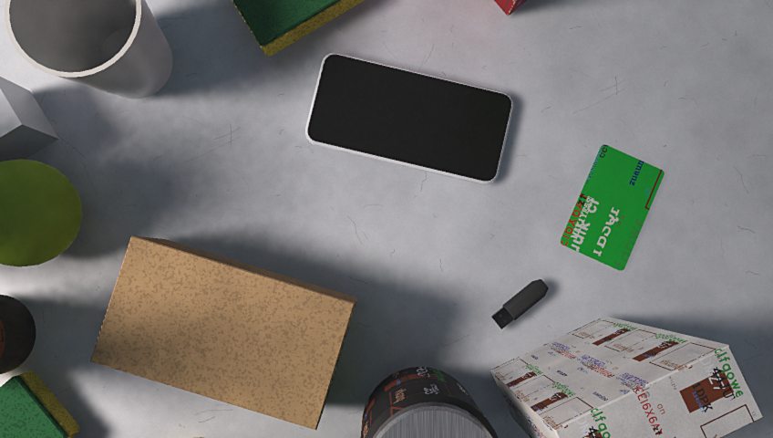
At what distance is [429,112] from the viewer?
500mm

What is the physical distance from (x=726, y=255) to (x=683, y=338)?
0.573ft

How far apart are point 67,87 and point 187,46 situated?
9.7 centimetres

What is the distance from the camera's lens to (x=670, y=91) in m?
0.513

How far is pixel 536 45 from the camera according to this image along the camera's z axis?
0.513m

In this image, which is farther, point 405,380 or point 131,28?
point 131,28

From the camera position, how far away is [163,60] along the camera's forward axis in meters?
0.478

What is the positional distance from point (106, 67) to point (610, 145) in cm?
36.7

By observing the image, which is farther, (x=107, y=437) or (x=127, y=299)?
(x=107, y=437)

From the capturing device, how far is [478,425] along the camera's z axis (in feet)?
1.212

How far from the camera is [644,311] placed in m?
0.501

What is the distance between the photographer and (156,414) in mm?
489

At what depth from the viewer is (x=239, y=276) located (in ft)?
1.404

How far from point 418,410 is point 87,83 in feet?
0.973

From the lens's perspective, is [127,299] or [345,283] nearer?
[127,299]

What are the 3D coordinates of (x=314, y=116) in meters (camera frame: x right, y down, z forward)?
(-0.055, -0.079, 0.498)

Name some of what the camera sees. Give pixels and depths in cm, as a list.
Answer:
- box (627, 385): 33.2 cm
- plug (520, 303): 49.0 cm

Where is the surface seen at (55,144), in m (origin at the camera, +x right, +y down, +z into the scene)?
(-0.256, -0.057, 0.502)
